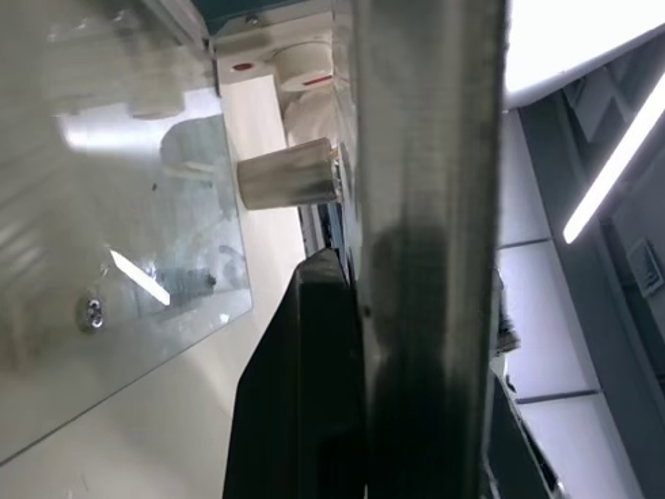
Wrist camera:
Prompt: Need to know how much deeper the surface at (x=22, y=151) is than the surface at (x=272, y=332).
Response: It's 6.4 cm deeper.

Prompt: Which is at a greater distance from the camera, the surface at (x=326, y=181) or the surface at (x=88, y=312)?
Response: The surface at (x=326, y=181), it's more distant.

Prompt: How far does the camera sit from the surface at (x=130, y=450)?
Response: I'd say 17.5 cm.

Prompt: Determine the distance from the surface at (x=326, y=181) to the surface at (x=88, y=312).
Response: About 33.8 cm.

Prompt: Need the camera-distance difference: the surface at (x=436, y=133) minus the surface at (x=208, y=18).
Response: Looks like -25.2 cm.

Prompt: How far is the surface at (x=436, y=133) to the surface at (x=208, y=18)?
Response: roughly 29.4 cm

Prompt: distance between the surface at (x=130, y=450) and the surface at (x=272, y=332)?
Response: I get 13.0 cm.

